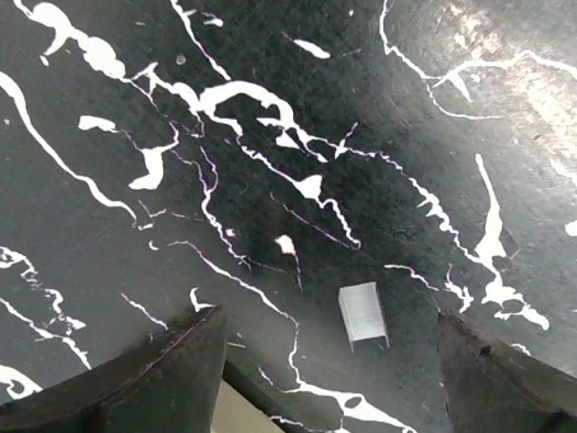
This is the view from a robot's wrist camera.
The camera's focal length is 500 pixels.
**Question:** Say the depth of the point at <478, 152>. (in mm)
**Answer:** 143 mm.

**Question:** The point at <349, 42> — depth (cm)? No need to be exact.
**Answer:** 14 cm.

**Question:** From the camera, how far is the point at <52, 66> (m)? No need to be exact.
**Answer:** 0.15 m.

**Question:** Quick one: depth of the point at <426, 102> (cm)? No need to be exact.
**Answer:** 14 cm.

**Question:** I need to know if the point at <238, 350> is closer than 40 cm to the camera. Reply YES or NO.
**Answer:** YES.

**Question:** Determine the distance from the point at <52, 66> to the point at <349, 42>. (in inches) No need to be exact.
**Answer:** 3 in.

